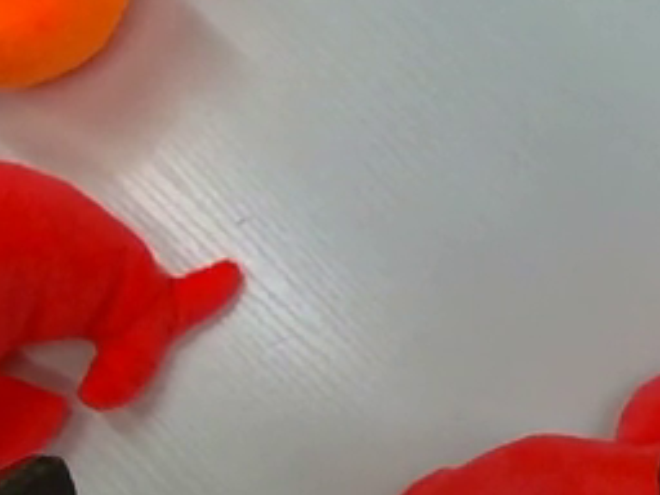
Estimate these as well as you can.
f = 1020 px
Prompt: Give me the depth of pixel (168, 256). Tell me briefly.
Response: Looking through the camera, pixel (168, 256) is about 34.0 centimeters away.

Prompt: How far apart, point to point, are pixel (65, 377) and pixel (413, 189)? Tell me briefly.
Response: A straight line from pixel (65, 377) to pixel (413, 189) would be 12.8 centimeters long.

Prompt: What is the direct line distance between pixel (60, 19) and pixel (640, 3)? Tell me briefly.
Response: Measured point to point, pixel (60, 19) and pixel (640, 3) are 19.0 centimeters apart.

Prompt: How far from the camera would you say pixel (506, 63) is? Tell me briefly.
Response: The depth of pixel (506, 63) is 34.9 centimeters.

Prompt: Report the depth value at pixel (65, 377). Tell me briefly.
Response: From where the picture was taken, pixel (65, 377) is about 32.9 centimeters away.

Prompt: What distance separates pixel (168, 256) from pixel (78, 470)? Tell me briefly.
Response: As the crow flies, pixel (168, 256) to pixel (78, 470) is 7.5 centimeters.

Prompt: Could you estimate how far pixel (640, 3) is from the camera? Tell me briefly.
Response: The estimated depth of pixel (640, 3) from the camera is 35.1 centimeters.

